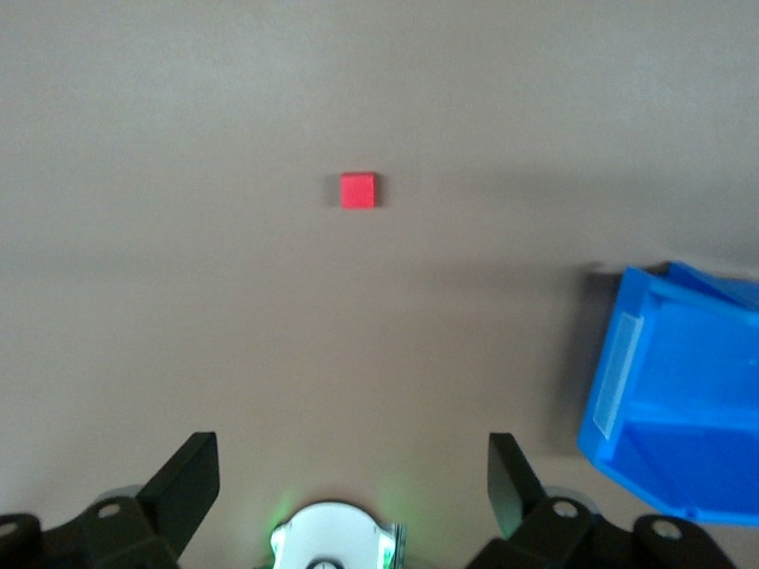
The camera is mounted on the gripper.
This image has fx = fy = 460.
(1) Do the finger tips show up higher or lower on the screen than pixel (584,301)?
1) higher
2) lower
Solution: 2) lower
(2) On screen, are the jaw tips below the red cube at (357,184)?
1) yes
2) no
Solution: 1) yes
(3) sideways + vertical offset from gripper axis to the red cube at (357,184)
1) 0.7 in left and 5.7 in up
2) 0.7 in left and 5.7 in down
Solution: 1) 0.7 in left and 5.7 in up
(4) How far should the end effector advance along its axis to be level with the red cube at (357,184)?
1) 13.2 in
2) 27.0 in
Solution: 1) 13.2 in
